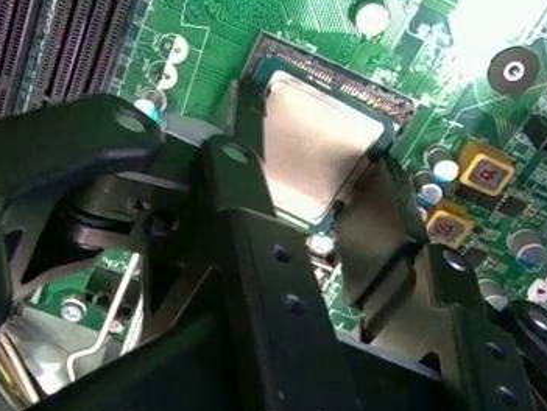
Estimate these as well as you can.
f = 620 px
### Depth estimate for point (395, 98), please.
I'd estimate 15.1 centimeters.

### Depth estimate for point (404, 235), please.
I'd estimate 12.7 centimeters.

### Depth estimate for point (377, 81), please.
I'd estimate 15.1 centimeters.

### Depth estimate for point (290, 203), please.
I'd estimate 16.0 centimeters.

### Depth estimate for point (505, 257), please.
I'd estimate 17.7 centimeters.

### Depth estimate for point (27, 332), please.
I'd estimate 20.5 centimeters.

